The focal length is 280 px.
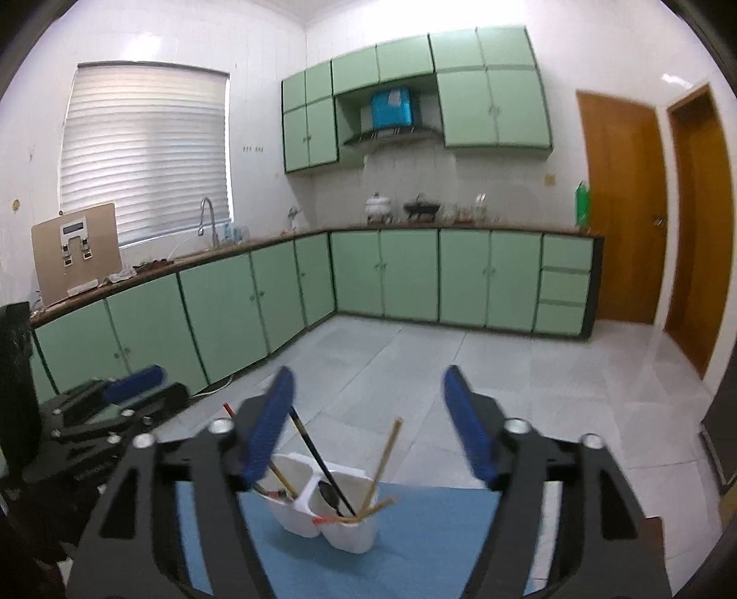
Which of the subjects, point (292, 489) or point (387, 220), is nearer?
point (292, 489)

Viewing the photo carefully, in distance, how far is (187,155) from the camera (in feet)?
5.066

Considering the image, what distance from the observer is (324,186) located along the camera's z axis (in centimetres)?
274.1

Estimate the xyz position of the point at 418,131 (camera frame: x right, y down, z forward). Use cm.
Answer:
(35.0, -122.2, 174.3)

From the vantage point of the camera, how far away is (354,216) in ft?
8.805

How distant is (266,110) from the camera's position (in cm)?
204.8

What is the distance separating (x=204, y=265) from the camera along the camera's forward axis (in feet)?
4.335

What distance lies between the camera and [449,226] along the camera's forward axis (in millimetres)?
1813

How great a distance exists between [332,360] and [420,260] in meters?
0.927

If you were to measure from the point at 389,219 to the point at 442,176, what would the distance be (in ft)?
1.946

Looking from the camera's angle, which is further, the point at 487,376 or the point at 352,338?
the point at 352,338

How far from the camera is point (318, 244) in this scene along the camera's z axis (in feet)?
7.203

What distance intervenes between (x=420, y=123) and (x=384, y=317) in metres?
1.705

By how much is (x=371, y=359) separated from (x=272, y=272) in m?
0.850

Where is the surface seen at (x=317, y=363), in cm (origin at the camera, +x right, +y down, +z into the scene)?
(-33.0, 38.8, 173.6)

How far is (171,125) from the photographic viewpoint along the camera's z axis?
1341mm

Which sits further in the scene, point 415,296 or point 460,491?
point 415,296
